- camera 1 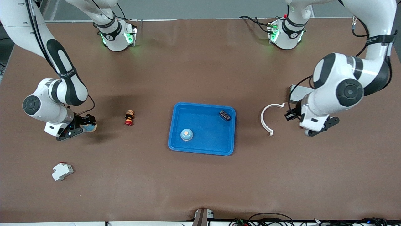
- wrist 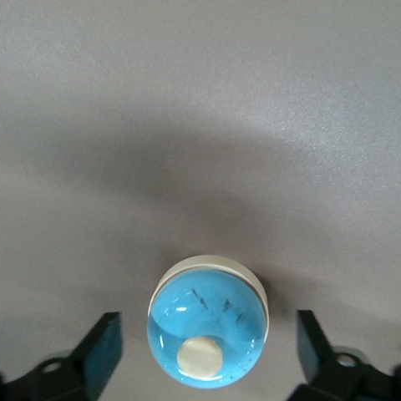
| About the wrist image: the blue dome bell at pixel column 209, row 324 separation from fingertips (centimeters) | 2.7 |
